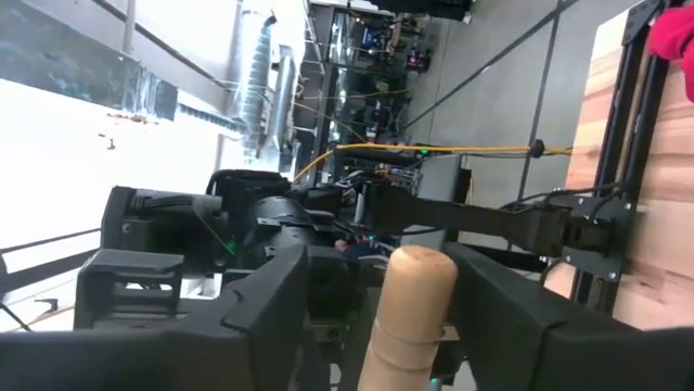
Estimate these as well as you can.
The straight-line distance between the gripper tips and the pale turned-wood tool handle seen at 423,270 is 1.0 inches.
